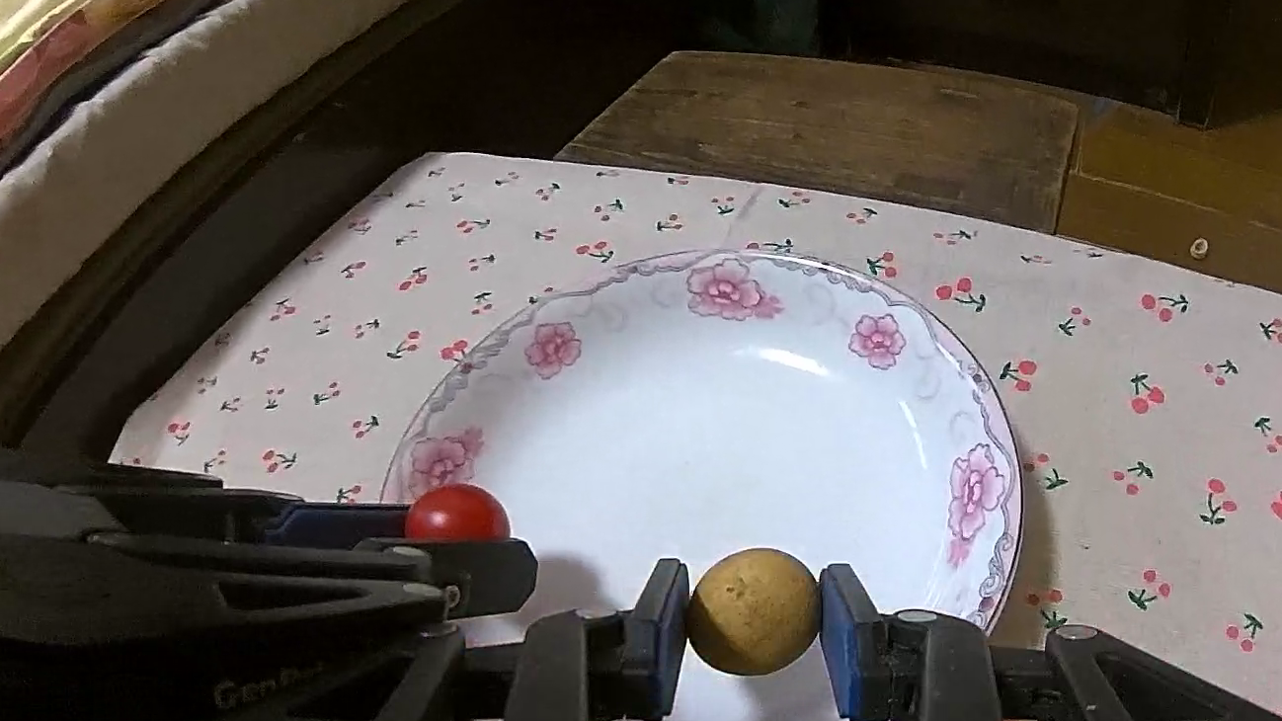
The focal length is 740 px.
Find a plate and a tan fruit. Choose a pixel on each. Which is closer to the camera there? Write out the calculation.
Plate: pixel (643, 305), depth: about 26.0 cm
Tan fruit: pixel (754, 609), depth: about 13.1 cm
Compare the depths: 13.1 < 26.0
Closer to the camera: tan fruit
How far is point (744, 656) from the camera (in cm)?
13.0
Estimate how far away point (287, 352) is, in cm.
30.7
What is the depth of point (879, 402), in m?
0.233
